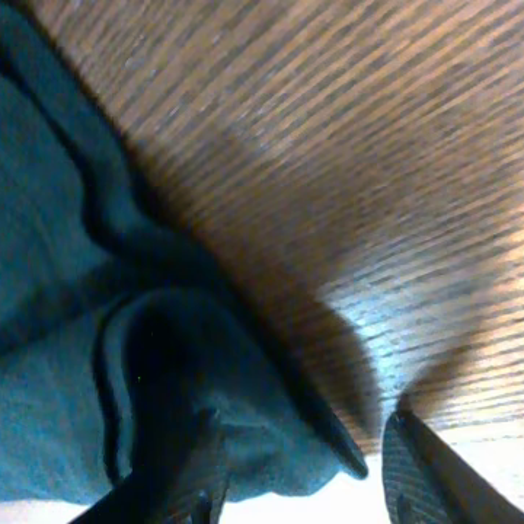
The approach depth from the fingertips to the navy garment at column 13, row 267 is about 26 millimeters.
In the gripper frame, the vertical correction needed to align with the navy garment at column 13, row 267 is 24 millimeters up.
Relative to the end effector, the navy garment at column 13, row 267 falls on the left.
